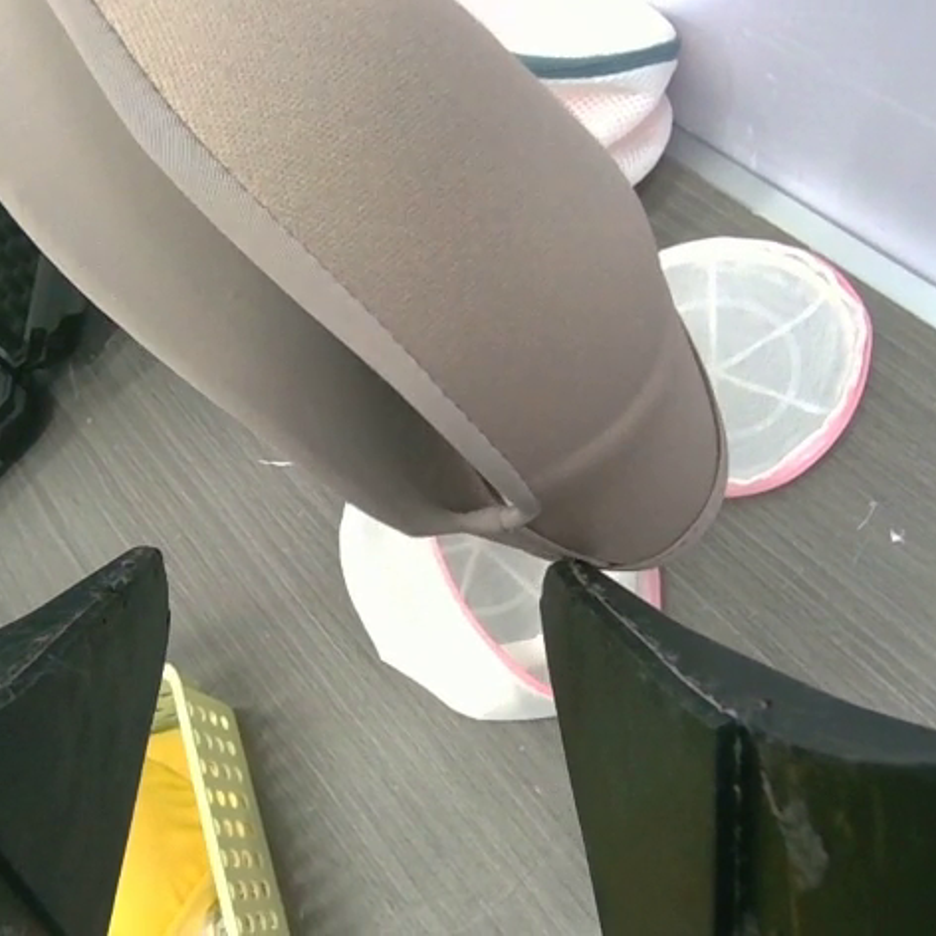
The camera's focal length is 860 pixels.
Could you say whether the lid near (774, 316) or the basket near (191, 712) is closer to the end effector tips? the basket
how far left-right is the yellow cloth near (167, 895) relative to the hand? 3.9 inches left
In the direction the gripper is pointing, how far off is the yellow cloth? 1.2 inches
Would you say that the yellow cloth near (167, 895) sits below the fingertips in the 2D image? yes
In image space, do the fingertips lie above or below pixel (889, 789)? above
